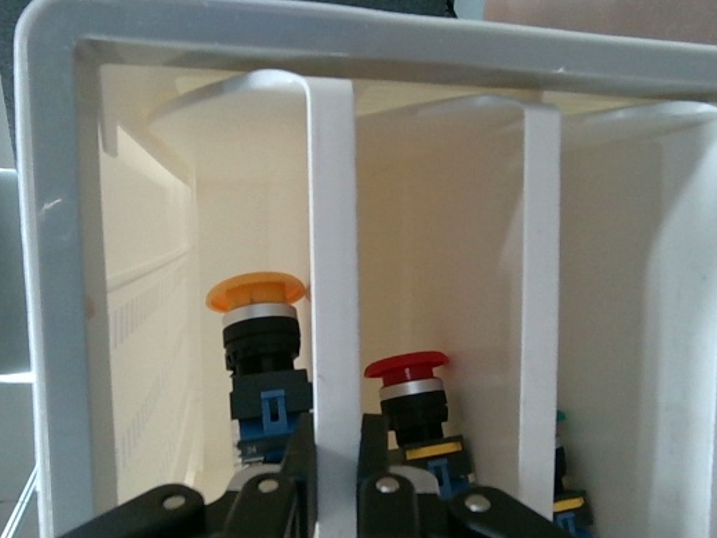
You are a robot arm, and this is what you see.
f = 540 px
**Depth reading at the red-capped button @ (410,402)?**
Around 23.7 centimeters

**Depth to the point at (90,371), please.**
Around 13.4 centimeters

**How far is the point at (36,116) to the red-capped button @ (410,402)?**
Around 17.6 centimeters

**Estimate the distance that separates the point at (99,104) and the point at (166,346).**
Around 15.7 centimeters

**Along the optical axis, what's the offset from the point at (470,391) to the point at (214,152)?**
Around 3.4 centimeters

